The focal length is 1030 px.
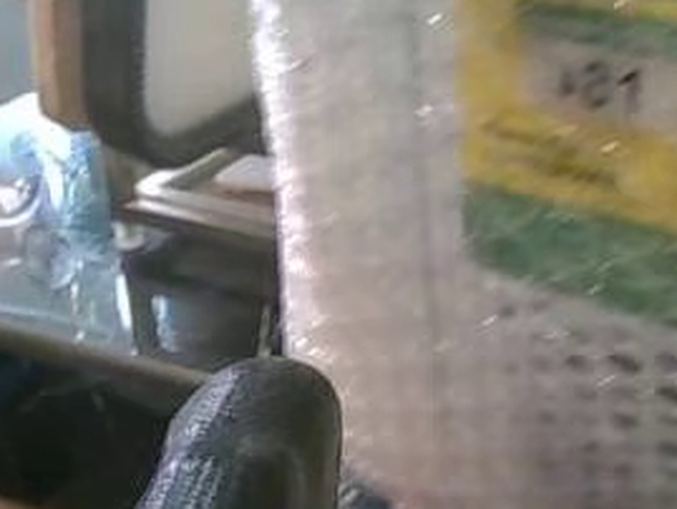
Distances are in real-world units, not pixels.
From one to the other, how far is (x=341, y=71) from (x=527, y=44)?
0.029 metres

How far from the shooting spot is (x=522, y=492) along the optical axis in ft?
0.494

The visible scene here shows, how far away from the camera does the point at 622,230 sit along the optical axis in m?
0.117

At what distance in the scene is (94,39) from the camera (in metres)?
0.307

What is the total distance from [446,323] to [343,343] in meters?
0.023

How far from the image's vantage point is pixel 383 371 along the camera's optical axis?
0.157 metres

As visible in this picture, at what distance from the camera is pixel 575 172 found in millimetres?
117

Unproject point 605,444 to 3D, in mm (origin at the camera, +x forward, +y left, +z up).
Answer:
(135, -36, -26)

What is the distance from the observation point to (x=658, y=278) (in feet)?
0.383

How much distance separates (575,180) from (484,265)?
20 mm

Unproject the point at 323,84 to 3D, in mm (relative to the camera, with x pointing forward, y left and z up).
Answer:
(137, 2, 22)

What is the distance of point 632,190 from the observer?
114 millimetres

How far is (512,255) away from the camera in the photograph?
129 millimetres

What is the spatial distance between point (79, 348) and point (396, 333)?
26.8cm

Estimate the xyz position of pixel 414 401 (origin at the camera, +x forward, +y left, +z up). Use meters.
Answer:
(0.156, -0.012, -0.023)

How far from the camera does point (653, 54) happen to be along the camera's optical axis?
4.16 inches

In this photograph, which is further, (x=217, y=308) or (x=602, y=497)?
(x=217, y=308)

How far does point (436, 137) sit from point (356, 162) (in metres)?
0.015
